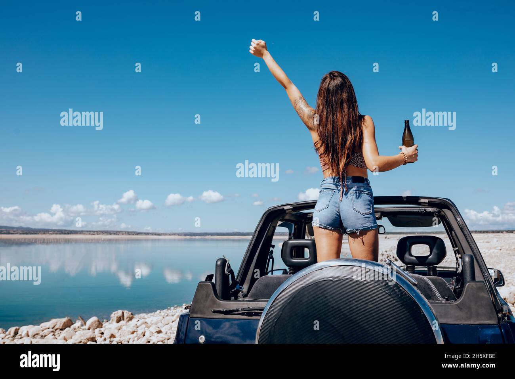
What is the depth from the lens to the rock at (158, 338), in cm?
824.2
